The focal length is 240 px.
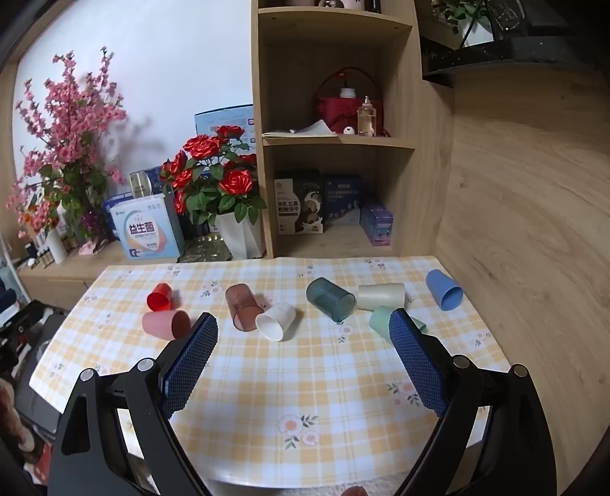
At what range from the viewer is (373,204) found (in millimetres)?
854

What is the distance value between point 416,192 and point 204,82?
2.931 ft

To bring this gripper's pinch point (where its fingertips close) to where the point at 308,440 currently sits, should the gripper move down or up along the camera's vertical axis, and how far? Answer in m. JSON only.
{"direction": "down", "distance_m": 0.246}

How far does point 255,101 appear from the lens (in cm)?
47.5

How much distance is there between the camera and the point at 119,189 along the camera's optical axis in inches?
35.91

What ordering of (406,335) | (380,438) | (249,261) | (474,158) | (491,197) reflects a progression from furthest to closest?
(249,261) > (474,158) > (491,197) > (380,438) > (406,335)

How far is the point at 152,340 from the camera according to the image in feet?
1.426

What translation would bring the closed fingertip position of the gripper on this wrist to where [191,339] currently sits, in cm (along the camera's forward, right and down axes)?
(-4.4, -4.6, -0.1)

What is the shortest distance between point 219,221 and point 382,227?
1.746 feet

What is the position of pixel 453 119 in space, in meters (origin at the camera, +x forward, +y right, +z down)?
(0.487, 0.433, -0.380)

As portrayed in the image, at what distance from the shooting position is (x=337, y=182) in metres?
0.872

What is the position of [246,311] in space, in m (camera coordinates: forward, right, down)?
(0.451, -0.109, 0.115)

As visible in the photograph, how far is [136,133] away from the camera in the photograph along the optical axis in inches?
30.88

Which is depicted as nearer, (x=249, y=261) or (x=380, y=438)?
(x=380, y=438)

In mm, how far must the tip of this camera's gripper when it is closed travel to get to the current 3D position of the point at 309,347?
342

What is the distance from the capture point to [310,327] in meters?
0.481

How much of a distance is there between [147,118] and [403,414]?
1.302 metres

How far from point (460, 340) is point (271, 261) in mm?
551

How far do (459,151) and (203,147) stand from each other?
0.674 meters

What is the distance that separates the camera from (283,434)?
0.285 metres

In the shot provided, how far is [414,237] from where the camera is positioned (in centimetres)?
68.5

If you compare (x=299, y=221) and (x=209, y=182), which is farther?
(x=299, y=221)

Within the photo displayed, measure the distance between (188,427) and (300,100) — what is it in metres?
0.995

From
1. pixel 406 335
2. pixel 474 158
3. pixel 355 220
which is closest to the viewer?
pixel 406 335

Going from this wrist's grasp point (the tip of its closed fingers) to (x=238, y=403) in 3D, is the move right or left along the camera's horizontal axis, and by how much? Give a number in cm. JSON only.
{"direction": "left", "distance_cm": 10.7}

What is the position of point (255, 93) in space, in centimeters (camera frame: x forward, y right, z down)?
(46.3, -11.0, -38.3)
